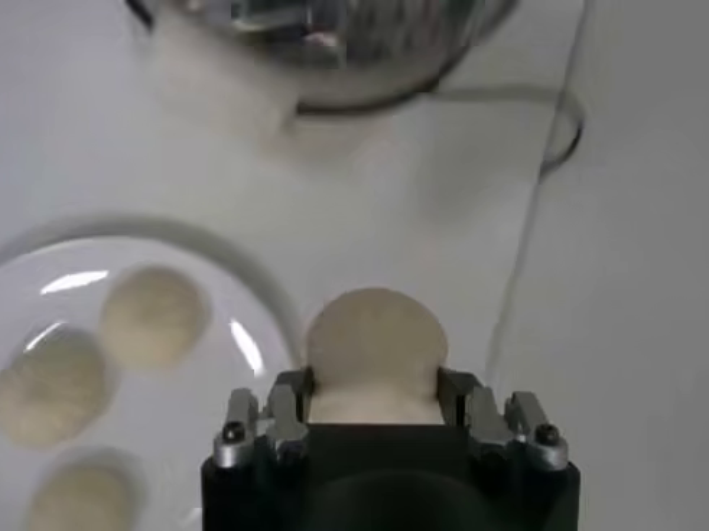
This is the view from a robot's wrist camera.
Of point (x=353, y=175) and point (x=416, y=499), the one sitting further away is point (x=353, y=175).
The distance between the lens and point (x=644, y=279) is 59.3 cm.
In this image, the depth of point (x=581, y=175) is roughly 57.4 cm.
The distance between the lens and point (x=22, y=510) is 38.7 cm.
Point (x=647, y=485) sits 57.6 cm from the camera.
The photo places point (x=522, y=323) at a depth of 53.9 cm.
